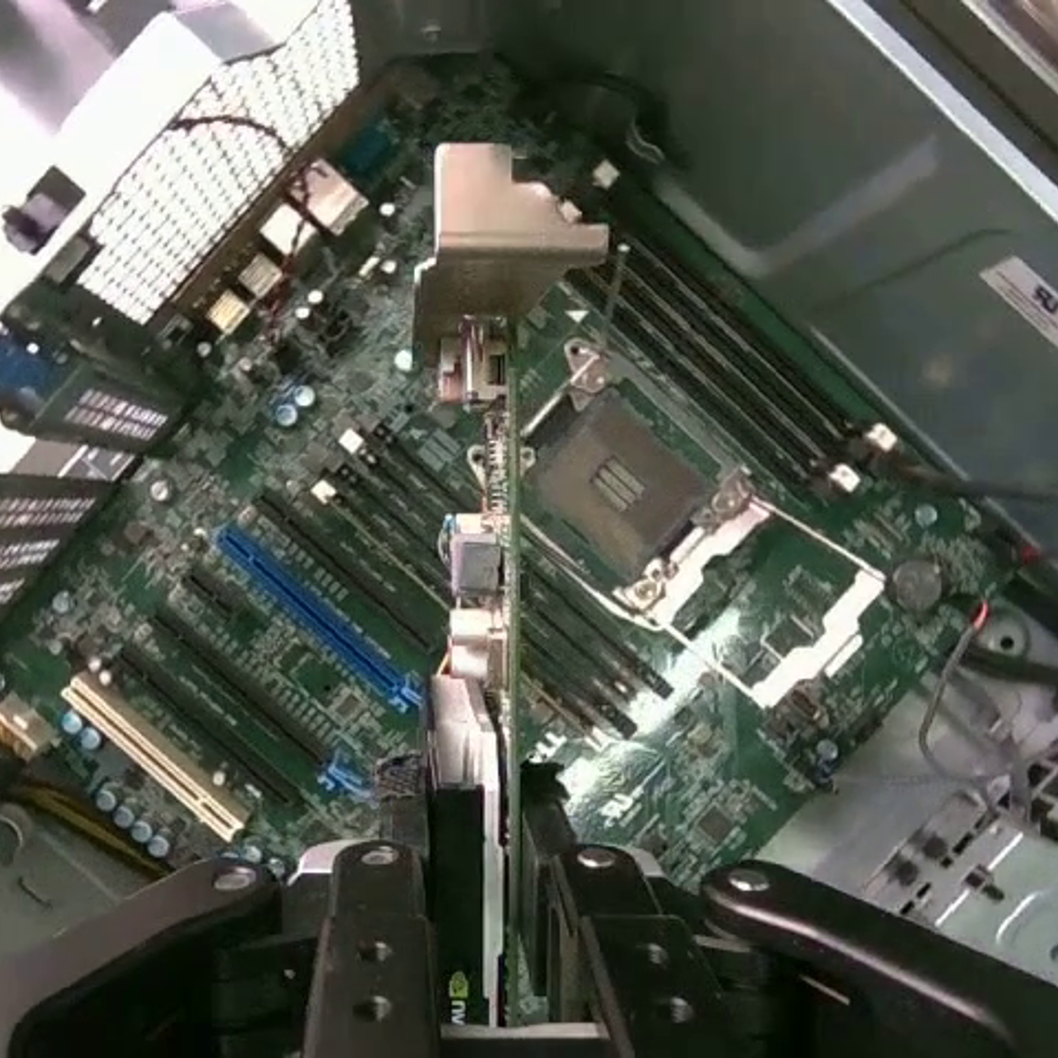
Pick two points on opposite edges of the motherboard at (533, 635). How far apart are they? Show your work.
Actual size ≈ 29.8 cm
Edges: (190, 341), (769, 837)
Size in pixels = √((769 − 190)² + (837 − 341)²) = 762 px
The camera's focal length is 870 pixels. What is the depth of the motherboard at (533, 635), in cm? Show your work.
Depth = focal length × actual size ÷ size in pixels = 870 × 29.8 ÷ 762 = 34.0 cm
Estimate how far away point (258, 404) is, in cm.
33.6
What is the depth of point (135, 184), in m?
0.22
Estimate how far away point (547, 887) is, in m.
0.11
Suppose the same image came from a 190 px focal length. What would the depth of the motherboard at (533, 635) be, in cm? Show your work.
Depth = focal length × actual size ÷ size in pixels = 190 × 29.8 ÷ 762 = 7.4 cm
